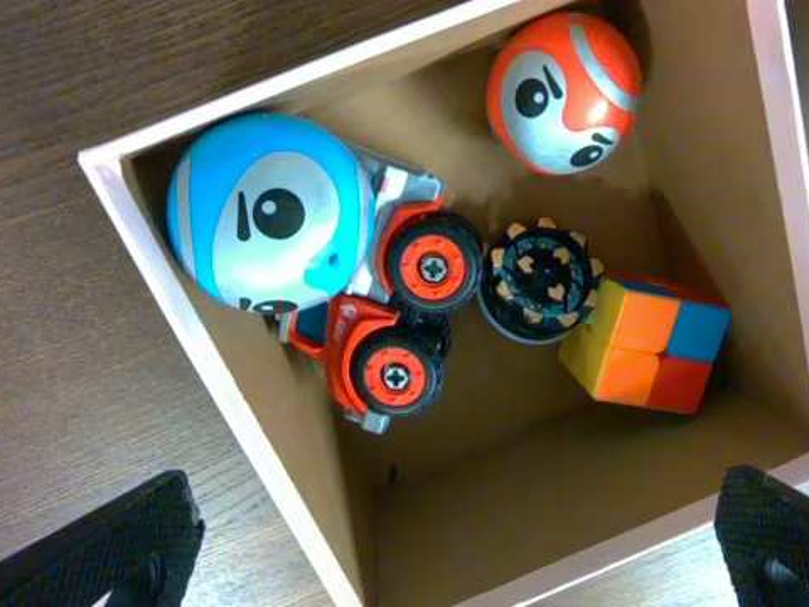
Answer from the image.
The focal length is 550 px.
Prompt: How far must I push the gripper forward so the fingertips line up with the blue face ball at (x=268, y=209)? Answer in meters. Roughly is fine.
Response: 0.07 m

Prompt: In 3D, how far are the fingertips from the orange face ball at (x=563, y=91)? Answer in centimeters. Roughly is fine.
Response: 15 cm

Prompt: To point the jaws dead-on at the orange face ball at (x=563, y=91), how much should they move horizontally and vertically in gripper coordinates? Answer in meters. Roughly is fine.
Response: right: 0.04 m; up: 0.06 m

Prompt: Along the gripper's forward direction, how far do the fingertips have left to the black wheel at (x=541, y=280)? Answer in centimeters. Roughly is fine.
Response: 14 cm

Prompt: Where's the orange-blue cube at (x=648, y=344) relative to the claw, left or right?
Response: right

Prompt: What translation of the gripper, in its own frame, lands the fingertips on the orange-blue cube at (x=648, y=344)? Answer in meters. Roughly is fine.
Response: right: 0.08 m; down: 0.04 m; forward: 0.13 m

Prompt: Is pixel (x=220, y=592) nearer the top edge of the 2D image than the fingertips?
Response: no

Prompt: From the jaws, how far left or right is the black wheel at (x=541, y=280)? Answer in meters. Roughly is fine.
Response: right: 0.03 m

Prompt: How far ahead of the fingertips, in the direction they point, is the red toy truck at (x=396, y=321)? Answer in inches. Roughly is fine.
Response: 4 in

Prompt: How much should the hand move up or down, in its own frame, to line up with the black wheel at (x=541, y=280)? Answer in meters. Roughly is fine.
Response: down: 0.02 m

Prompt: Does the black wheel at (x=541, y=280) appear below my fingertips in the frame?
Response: no

